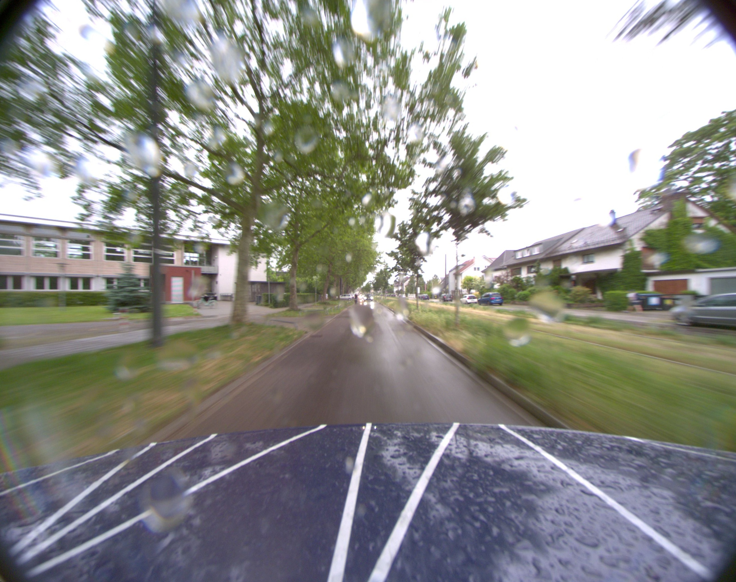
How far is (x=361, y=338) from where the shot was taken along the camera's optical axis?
380 inches

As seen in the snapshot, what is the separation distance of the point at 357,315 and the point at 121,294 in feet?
53.1

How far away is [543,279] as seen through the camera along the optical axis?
32283 millimetres

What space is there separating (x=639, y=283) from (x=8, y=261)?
60118mm

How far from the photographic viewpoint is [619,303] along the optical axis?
66.6ft

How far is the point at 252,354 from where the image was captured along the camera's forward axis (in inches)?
272

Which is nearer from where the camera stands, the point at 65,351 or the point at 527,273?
the point at 65,351

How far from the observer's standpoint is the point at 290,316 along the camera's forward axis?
687 inches

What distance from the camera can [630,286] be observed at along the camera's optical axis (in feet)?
79.7

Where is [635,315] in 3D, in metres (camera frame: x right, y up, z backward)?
(18.86, -1.49, -18.32)

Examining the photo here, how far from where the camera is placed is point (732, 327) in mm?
11009

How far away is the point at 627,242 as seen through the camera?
80.7ft

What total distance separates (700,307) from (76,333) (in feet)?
91.6

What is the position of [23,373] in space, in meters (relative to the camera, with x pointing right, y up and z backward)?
(-6.73, -1.55, -5.04)

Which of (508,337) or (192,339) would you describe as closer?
(508,337)

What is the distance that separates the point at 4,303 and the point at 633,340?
36847mm

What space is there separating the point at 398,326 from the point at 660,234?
29373mm

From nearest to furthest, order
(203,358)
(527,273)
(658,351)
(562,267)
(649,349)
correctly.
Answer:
(203,358), (658,351), (649,349), (562,267), (527,273)

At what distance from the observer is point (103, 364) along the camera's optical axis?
5.63 meters

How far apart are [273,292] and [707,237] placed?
45301mm

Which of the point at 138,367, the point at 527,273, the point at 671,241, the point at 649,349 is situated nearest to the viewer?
the point at 138,367

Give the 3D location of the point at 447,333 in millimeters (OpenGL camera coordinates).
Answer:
(2616, -1326, -8680)
